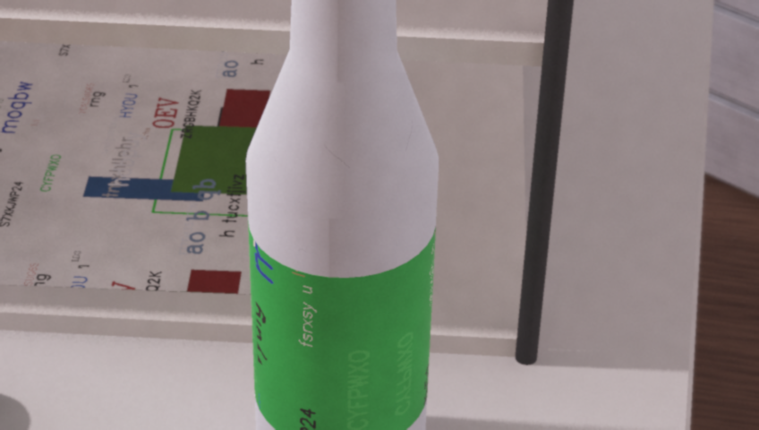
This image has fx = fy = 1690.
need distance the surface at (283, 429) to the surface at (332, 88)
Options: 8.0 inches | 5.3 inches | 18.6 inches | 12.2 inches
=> 5.3 inches
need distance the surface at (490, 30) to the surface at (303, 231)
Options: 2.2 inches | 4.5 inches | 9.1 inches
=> 4.5 inches
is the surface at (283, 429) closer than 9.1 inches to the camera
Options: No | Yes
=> No
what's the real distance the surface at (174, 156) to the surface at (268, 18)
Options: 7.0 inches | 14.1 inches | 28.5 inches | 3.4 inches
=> 7.0 inches
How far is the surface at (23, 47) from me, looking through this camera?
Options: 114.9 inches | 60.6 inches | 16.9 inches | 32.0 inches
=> 32.0 inches
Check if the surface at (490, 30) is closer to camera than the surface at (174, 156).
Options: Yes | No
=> Yes
